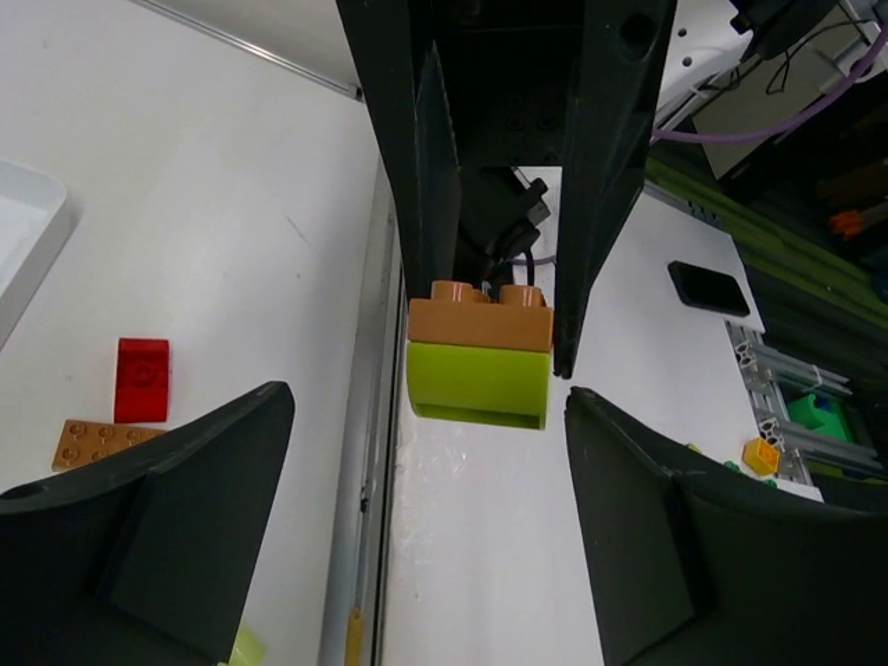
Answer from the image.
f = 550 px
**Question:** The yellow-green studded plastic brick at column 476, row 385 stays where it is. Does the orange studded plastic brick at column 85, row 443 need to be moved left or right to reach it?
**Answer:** Right

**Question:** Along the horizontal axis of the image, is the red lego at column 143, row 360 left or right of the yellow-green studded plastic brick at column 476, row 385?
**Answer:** Left

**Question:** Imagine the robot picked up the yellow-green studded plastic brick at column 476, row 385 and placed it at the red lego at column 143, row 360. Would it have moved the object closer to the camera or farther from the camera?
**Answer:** Farther

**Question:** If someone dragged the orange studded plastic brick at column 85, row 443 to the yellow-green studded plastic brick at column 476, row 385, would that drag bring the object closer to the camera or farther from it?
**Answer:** Closer

